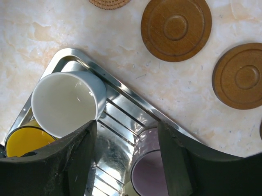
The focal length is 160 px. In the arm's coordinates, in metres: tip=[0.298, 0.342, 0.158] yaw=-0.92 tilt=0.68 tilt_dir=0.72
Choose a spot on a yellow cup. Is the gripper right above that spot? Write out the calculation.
Yellow cup: pixel (24, 141)
Where the gripper would land: (132, 95)
Error right in the image ≈ -0.150 m
Error up in the image ≈ -0.055 m
Image right, in the arm's axes = (cos(yaw), sin(yaw)) = (cos(-0.92), sin(-0.92)) = (0.606, -0.796)
Image up, in the arm's axes = (-sin(yaw), cos(yaw)) = (0.796, 0.606)
Move = error right · image right + error up · image up = -0.150 · (0.606, -0.796) + (-0.055) · (0.796, 0.606) = (-0.135, 0.086) m
Goal = tip + move = (0.298, 0.342) + (-0.135, 0.086) = (0.163, 0.428) m
Length of the move = √((-0.135)² + 0.086²) = 0.160 m
Lined up (within 0.02 m)? 0.160 ≥ 0.02, so no
